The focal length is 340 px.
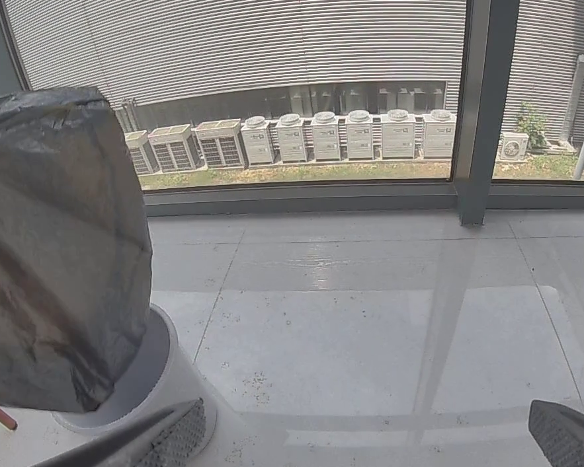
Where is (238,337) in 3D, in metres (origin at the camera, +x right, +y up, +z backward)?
(-0.123, -0.226, -0.756)

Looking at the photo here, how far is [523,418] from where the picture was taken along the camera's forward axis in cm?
47.1

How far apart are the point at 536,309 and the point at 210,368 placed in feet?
2.369

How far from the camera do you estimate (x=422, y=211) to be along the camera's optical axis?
957mm

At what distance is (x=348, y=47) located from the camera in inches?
32.02

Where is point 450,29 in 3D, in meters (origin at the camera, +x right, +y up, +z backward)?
(0.370, 0.517, -0.722)

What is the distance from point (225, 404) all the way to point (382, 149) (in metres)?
0.772

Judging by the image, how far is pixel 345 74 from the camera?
2.813 feet

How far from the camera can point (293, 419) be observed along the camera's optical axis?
59.0 cm

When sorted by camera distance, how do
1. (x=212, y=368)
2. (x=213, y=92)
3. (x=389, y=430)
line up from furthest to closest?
(x=213, y=92), (x=212, y=368), (x=389, y=430)

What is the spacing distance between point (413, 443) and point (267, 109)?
889mm

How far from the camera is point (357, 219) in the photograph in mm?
986

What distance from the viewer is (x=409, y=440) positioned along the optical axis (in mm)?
508

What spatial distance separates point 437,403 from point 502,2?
0.801 m

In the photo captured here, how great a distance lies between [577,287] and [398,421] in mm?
544

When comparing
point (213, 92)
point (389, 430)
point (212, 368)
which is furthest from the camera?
point (213, 92)

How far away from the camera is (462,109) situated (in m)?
0.808

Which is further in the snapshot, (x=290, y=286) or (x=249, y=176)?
(x=249, y=176)

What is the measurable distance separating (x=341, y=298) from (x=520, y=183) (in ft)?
2.175

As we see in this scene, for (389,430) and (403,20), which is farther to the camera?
(403,20)

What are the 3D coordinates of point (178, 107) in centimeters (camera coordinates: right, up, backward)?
(-34.9, 37.2, -101.5)

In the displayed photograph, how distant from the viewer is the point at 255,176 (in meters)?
1.112

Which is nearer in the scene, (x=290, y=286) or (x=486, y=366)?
(x=486, y=366)
